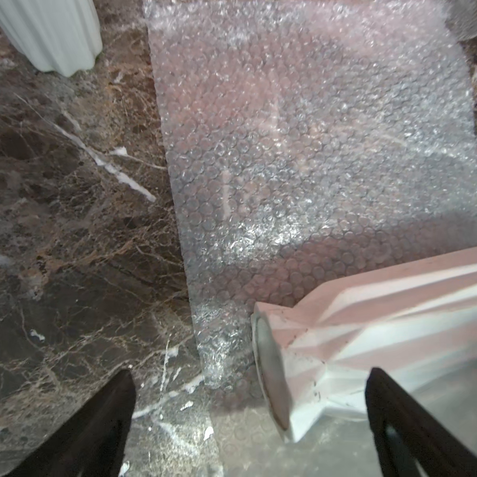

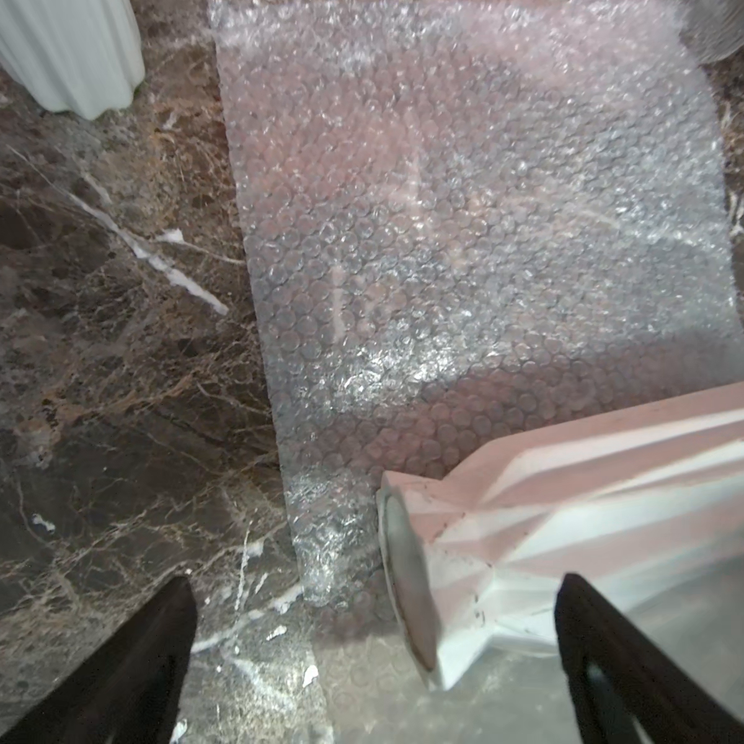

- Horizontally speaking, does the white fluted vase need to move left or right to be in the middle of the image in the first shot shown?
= right
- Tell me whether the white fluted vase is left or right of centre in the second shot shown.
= left
